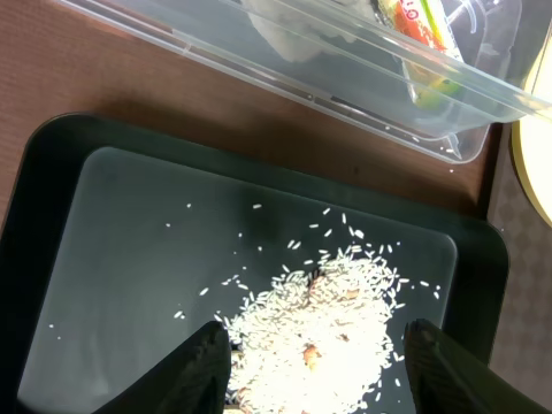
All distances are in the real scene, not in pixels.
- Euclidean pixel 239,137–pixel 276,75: 4.7 cm
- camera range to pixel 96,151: 22.9 cm
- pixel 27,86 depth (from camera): 22.9 cm
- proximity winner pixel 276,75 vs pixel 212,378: pixel 212,378
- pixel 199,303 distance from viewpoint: 23.3 cm
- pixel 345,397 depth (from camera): 23.9 cm
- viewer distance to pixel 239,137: 24.0 cm
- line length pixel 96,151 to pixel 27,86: 5.3 cm
